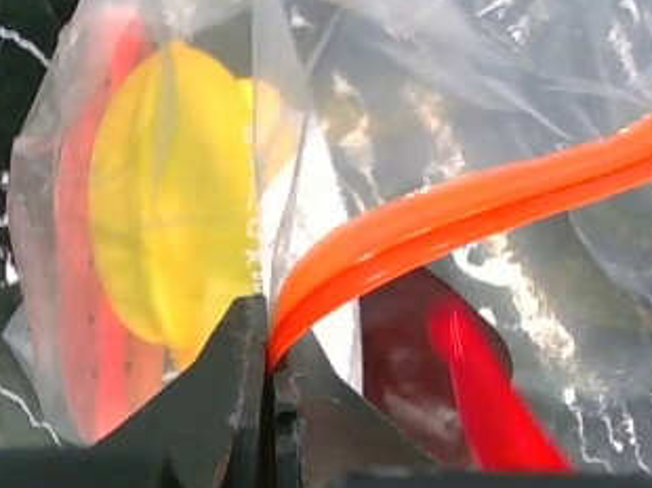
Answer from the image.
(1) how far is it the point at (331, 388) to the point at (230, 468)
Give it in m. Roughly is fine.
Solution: 0.03 meters
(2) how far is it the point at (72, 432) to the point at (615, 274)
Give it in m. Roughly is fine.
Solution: 0.26 meters
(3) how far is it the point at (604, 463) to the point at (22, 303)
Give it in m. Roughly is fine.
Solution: 0.28 meters
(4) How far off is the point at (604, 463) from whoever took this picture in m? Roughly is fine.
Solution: 0.41 meters
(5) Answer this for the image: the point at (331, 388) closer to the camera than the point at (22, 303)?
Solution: yes
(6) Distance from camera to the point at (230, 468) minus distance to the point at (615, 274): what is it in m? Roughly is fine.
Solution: -0.33 meters
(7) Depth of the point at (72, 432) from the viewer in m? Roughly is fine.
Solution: 0.33 meters
